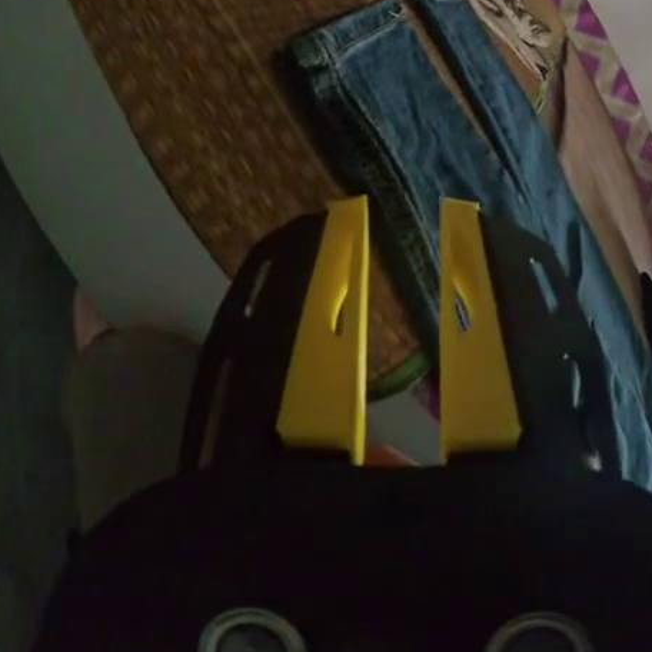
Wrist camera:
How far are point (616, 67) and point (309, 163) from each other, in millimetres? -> Best guess: 2127 mm.
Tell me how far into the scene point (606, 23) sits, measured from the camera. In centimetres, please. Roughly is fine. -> Approximately 123 cm.
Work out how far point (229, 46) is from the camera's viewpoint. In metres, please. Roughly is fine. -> Around 0.21 m.
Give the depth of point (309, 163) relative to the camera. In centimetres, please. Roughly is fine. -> Maybe 25 cm.
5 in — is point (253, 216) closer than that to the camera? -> no
